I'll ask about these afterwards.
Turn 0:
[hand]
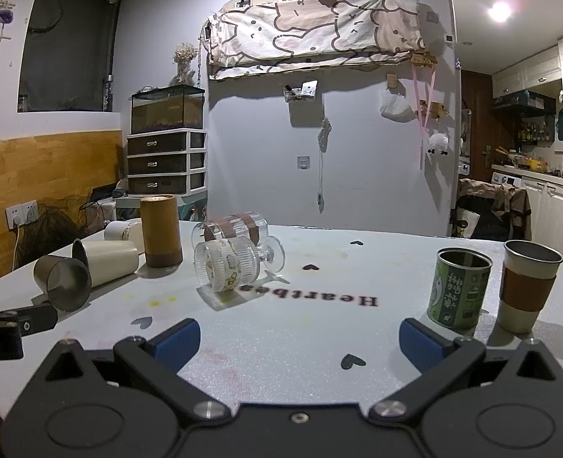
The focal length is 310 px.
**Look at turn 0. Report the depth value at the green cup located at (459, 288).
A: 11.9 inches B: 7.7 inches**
A

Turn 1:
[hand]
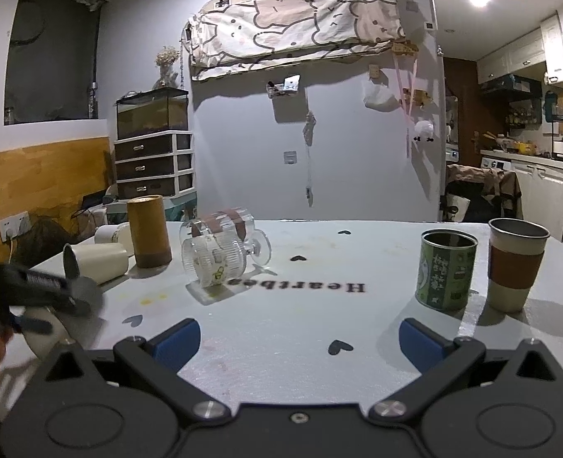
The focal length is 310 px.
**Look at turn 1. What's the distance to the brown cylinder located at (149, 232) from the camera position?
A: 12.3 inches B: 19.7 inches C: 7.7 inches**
B

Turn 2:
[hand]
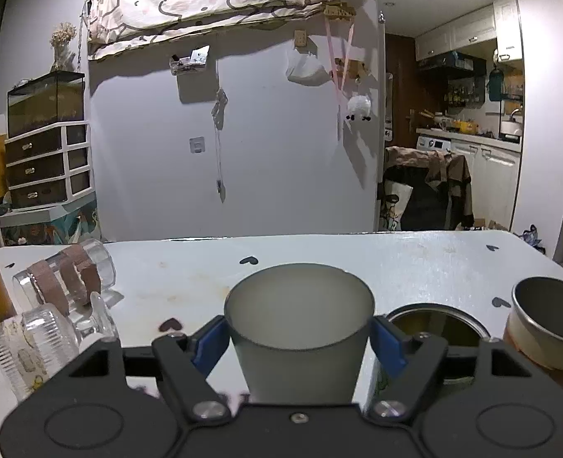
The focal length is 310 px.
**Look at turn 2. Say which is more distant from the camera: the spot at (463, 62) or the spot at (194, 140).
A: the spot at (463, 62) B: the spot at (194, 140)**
A

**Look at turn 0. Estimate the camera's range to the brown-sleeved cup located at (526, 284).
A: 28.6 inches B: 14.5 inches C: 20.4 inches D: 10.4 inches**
D

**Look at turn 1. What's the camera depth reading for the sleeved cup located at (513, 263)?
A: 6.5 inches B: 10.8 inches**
B

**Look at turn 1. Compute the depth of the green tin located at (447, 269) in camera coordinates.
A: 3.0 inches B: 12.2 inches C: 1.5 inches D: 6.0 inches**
B

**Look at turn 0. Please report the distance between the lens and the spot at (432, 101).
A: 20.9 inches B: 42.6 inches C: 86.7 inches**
B

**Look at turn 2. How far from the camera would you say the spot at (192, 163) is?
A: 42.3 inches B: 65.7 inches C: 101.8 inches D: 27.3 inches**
A

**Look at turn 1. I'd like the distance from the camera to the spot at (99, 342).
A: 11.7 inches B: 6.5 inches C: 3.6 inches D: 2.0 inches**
A

